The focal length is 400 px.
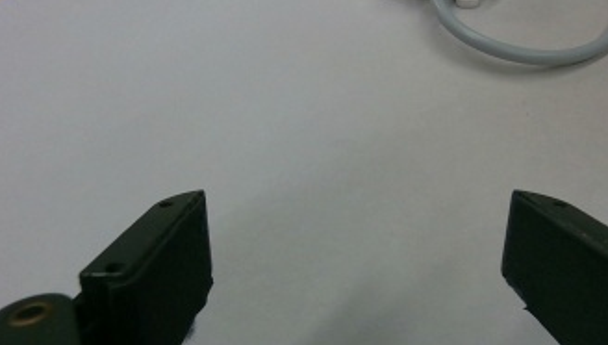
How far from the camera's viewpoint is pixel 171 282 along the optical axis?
0.253 ft

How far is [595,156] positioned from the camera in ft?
0.53

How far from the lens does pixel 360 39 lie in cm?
23.3

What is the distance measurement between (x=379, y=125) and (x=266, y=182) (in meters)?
0.06

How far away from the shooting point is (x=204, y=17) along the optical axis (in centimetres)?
27.5

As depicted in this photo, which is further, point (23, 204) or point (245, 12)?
point (245, 12)

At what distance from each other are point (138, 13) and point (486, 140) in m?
0.25

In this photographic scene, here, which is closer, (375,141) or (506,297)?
(506,297)

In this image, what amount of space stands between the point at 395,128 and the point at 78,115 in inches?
6.92

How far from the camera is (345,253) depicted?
15.6cm

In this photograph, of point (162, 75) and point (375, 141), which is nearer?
point (375, 141)

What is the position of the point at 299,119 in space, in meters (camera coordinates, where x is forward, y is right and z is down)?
(0.203, -0.002, -0.026)

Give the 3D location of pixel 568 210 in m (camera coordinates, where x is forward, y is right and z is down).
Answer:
(0.081, 0.056, 0.008)

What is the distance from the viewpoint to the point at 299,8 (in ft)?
0.87

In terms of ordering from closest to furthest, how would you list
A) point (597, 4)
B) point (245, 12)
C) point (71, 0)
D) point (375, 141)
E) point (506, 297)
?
point (506, 297)
point (375, 141)
point (597, 4)
point (245, 12)
point (71, 0)

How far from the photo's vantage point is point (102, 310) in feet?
0.22

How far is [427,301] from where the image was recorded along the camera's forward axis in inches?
5.46

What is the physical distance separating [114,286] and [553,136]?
7.04 inches

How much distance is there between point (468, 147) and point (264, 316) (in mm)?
112

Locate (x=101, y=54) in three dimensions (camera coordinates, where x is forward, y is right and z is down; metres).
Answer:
(0.268, -0.130, -0.076)

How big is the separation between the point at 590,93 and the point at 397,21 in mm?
110

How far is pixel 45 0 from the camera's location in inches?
12.92

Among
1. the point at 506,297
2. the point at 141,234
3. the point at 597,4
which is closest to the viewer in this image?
the point at 141,234
